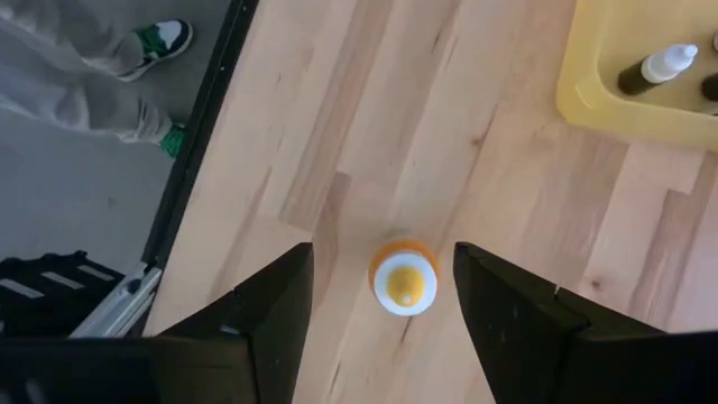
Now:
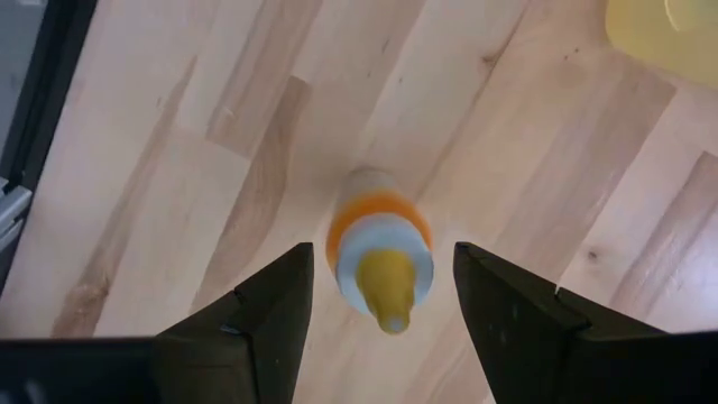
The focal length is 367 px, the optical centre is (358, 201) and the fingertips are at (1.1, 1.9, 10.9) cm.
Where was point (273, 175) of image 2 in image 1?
[328, 244]
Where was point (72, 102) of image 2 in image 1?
[191, 206]
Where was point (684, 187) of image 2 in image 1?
[661, 220]
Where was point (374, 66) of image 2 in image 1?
[393, 157]
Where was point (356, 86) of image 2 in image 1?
[382, 173]
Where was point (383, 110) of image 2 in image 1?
[403, 187]
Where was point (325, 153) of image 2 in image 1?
[365, 223]
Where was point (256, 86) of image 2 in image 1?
[312, 181]
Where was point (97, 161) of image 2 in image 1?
[205, 245]
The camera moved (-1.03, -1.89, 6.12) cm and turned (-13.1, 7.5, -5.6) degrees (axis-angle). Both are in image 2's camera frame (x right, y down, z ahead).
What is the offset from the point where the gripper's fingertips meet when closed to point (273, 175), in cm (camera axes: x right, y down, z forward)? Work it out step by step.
In image 1: (328, 244)
Lens distortion: small
Without the rotation = (328, 244) rotated by (13.1, -7.5, 5.6) degrees = (279, 154)
Disparity in y = 154 - 175 = -21 px
Pixels from centre = 154 - 201 = -47 px
Depth = (focal length · move down - pixels from centre · move ahead) / disparity = (367 · (-1.89) - (-47) · 6.12) / (-21) = (-693.63 - (-287.64)) / (-21) = -405.99 / (-21) = 19.3 cm
Right of the camera = (x - centre x) · depth / focal length = (273 - 358) · 19.3 / 367 = -4.5 cm
Down from the camera = (y - centre y) · depth / focal length = (175 - 201) · 19.3 / 367 = -1.4 cm
From the fingertips = (right, down, depth) - fingertips = (-4.5, -1.4, 19.3) - (1.1, 1.9, 10.9) = (-5.6, -3.3, 8.4) cm
Between the fingers? no
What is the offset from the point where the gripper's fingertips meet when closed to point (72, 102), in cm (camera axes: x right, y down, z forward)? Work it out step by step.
In image 1: (191, 206)
Lens distortion: small
Without the rotation = (191, 206) rotated by (13.1, -7.5, 5.6) degrees = (127, 97)
Disparity in x = 127 - 72 = 55 px
Pixels from centre = 127 - 358 = -231 px
Depth = (focal length · move right - pixels from centre · move ahead) / disparity = (367 · (-1.03) - (-231) · 6.12) / 55 = (-378.01 - (-1413.72)) / 55 = 1035.71 / 55 = 18.8 cm
Right of the camera ≈ -14.9 cm
Down from the camera ≈ -5.1 cm
From the fingertips = (right, down, depth) - fingertips = (-14.9, -5.1, 18.8) - (1.1, 1.9, 10.9) = (-16.0, -7.0, 7.9) cm
Between the fingers? no
